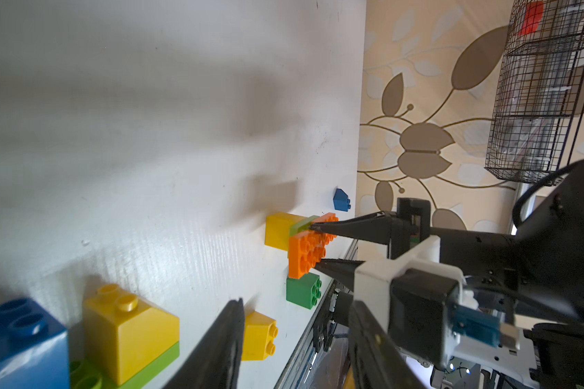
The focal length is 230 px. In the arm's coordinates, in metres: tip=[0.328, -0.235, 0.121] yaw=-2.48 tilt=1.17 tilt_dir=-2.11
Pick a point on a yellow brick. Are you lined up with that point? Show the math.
Yellow brick: pixel (131, 331)
Going straight down, the gripper lands at: (141, 262)
Error right in the picture: about -0.025 m
Error up in the picture: about -0.014 m
Picture right, in the arm's axes = (cos(yaw), sin(yaw)) = (cos(-2.48), sin(-2.48)) = (-0.789, -0.614)
Picture up, in the arm's axes = (-sin(yaw), cos(yaw)) = (0.614, -0.789)
Move = error right * picture right + error up * picture up = -0.025 * (-0.789, -0.614) + (-0.014) * (0.614, -0.789) = (0.011, 0.026) m
New position = tip + move = (0.328, -0.235) + (0.011, 0.026) = (0.339, -0.209) m
Distance to move = sqrt(0.011^2 + 0.026^2) = 0.028 m
Lined up (within 0.02 m)? 0.028 >= 0.02, so no
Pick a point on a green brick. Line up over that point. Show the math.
Green brick: pixel (303, 289)
Going straight down, the gripper lands at: (141, 262)
Error right in the picture: about 0.188 m
Error up in the picture: about -0.113 m
Picture right, in the arm's axes = (cos(yaw), sin(yaw)) = (cos(-2.48), sin(-2.48)) = (-0.789, -0.614)
Picture up, in the arm's axes = (-sin(yaw), cos(yaw)) = (0.614, -0.789)
Move = error right * picture right + error up * picture up = 0.188 * (-0.789, -0.614) + (-0.113) * (0.614, -0.789) = (-0.218, -0.026) m
New position = tip + move = (0.328, -0.235) + (-0.218, -0.026) = (0.110, -0.261) m
Distance to move = sqrt((-0.218)^2 + (-0.026)^2) = 0.220 m
Lined up to begin with (within 0.02 m)? 0.220 >= 0.02, so no
